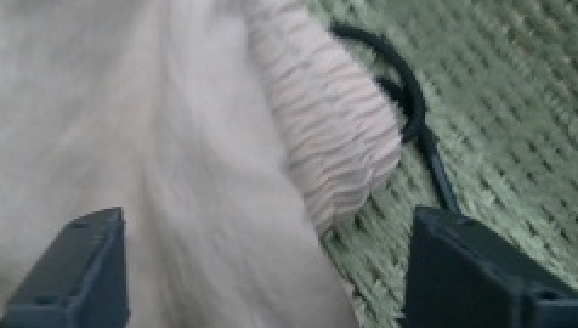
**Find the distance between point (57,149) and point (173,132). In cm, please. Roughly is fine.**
3 cm

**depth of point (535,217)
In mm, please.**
230 mm

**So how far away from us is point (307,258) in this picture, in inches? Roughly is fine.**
4 in

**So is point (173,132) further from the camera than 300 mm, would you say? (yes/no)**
no

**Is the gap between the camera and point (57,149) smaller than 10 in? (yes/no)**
yes

